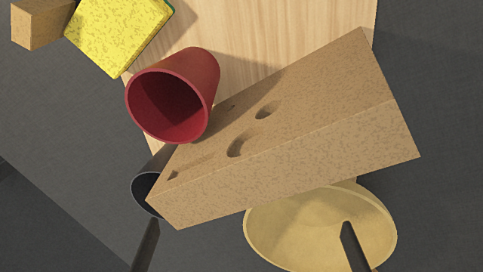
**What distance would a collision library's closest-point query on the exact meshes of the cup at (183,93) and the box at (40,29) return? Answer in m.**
0.114

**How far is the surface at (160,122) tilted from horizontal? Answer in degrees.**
82

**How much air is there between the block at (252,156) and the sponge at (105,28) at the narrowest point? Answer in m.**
0.099

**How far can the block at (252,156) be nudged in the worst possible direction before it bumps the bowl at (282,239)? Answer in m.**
0.064

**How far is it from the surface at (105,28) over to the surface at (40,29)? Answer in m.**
0.062

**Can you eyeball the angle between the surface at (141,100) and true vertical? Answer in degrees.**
8

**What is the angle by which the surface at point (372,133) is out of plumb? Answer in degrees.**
90

